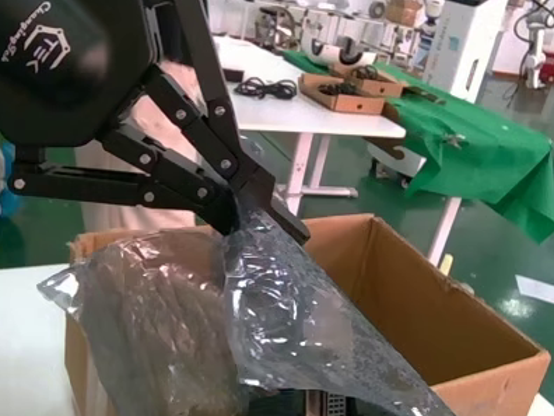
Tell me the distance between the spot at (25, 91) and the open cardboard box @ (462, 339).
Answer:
approx. 1.4 feet
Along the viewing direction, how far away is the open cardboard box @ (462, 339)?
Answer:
approx. 1.6 feet
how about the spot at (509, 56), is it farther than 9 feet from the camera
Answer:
yes
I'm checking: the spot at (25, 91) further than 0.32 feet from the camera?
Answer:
yes
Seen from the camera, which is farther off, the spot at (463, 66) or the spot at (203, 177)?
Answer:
the spot at (463, 66)
